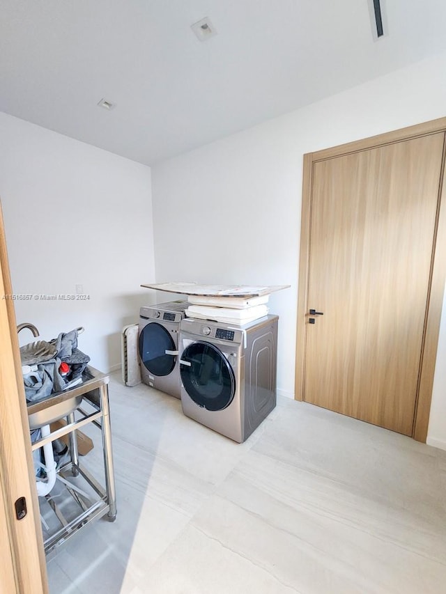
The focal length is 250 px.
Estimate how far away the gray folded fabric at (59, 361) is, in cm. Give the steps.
Endpoints: (22, 377), (89, 357)
Physical span ≈ 31.1 cm
Span in the image = √((89 - 22)² + (377 - 357)²) = 70 px
Depth = focal length × physical span / span in the image = 250 × 31.1 / 70 = 111.1 cm
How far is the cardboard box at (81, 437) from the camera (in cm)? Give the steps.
Endpoints: (50, 424), (90, 451)
Physical span ≈ 36.3 cm
Span in the image = √((90 - 50)² + (451 - 424)²) = 48 px
Depth = focal length × physical span / span in the image = 250 × 36.3 / 48 = 189.1 cm
